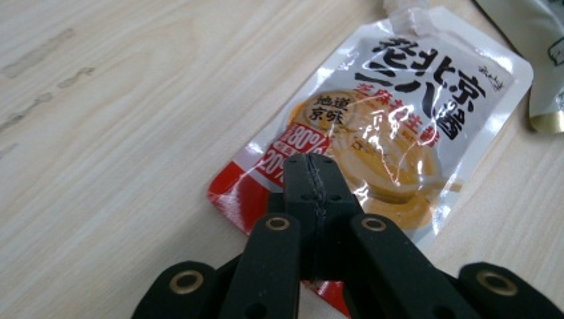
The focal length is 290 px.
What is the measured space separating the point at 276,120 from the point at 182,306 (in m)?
0.108

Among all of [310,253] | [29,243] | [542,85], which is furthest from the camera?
[542,85]

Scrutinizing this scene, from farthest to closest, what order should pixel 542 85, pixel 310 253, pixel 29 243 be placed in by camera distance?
pixel 542 85 → pixel 29 243 → pixel 310 253

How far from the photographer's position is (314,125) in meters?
0.133

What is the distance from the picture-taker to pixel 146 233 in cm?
12.5

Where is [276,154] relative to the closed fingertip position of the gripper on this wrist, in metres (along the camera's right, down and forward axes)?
(-0.012, -0.010, 0.018)

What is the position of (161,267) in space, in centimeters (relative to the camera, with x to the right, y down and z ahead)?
(-5.1, 4.6, 12.2)

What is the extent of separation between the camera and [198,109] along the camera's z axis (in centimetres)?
14.5

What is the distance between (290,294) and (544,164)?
17.3 centimetres

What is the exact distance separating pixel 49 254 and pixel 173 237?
0.050m

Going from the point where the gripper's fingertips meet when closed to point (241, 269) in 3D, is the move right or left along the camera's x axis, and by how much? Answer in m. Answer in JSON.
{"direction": "left", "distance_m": 0.017}

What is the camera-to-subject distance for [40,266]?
0.388ft

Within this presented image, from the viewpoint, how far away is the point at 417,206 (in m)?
0.127

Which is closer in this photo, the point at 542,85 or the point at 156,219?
the point at 156,219

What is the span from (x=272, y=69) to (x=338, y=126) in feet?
0.171

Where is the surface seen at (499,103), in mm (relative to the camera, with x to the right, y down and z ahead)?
(114, -30, 150)

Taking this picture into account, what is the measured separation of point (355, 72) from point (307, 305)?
11.0cm

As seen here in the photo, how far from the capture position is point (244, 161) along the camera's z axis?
0.134m

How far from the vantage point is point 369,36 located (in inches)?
6.27

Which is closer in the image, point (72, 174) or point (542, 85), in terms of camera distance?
point (72, 174)

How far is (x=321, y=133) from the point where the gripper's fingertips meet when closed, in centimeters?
2.7

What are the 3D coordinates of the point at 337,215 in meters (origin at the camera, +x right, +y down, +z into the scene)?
(0.014, 0.015, 0.075)

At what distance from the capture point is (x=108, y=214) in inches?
4.98

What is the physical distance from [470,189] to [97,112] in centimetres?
18.9

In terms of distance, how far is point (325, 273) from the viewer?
0.256 ft

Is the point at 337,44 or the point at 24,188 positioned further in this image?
the point at 337,44

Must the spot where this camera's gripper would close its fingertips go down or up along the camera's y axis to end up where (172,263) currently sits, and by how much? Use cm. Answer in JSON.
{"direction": "down", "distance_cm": 3.7}
